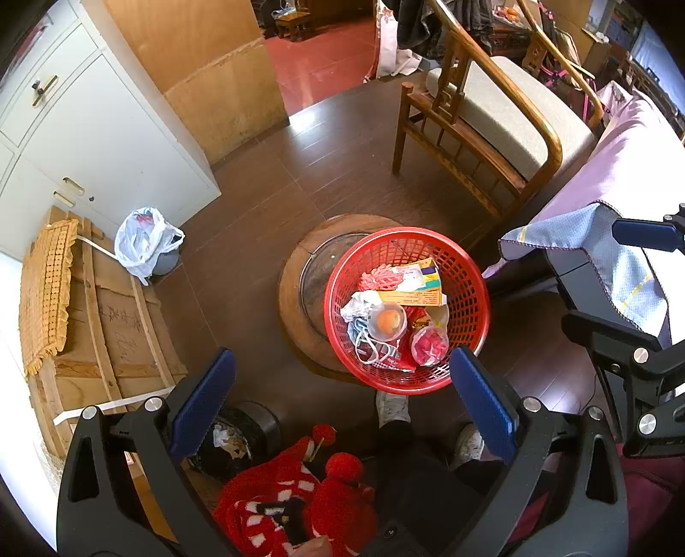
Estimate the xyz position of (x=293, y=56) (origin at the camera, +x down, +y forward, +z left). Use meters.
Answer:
(-1.965, 1.737, 0.450)

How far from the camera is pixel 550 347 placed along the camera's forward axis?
769 mm

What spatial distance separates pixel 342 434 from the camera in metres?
0.751

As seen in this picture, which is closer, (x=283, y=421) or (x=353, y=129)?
(x=283, y=421)

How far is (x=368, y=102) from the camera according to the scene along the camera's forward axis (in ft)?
4.091

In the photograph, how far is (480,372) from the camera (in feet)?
0.265

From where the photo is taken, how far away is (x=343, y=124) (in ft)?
3.875

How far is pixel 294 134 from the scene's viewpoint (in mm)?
1186

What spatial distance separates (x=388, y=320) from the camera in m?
0.338

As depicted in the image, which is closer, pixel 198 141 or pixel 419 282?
pixel 419 282

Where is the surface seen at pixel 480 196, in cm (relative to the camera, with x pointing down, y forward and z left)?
(-22.4, 65.5, -38.9)

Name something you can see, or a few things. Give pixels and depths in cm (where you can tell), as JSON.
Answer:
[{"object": "red basket", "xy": [464, 266], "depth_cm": 31.6}, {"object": "large cardboard box", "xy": [115, 325]}, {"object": "round wooden stool", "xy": [296, 274], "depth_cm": 51.0}, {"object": "dark wooden floor", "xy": [256, 193], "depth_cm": 106.0}, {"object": "white plastic bag", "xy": [143, 244], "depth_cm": 82.5}, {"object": "crumpled white tissue", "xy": [358, 302], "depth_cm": 34.7}]

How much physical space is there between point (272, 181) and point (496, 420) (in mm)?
1164

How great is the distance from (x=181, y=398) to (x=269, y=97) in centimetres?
149.1

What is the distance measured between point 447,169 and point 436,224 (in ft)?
0.883

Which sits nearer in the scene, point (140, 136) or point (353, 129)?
point (140, 136)

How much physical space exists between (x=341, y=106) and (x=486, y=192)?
1.011 metres

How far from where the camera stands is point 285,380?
0.814 metres
